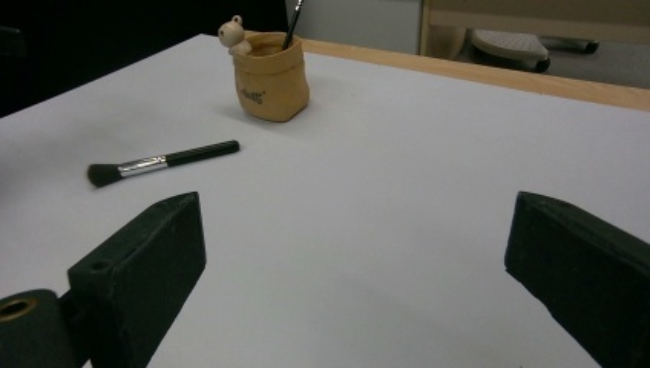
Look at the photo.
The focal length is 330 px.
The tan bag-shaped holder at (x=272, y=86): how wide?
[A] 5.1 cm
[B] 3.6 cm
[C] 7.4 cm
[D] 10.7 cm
C
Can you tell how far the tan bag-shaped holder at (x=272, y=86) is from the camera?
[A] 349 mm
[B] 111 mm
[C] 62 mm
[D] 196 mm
A
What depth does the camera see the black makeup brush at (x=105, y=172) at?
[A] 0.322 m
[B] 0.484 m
A
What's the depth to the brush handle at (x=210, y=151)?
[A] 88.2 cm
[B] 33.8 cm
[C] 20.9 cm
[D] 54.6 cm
B
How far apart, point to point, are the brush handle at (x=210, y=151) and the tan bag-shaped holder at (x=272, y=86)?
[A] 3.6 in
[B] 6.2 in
A
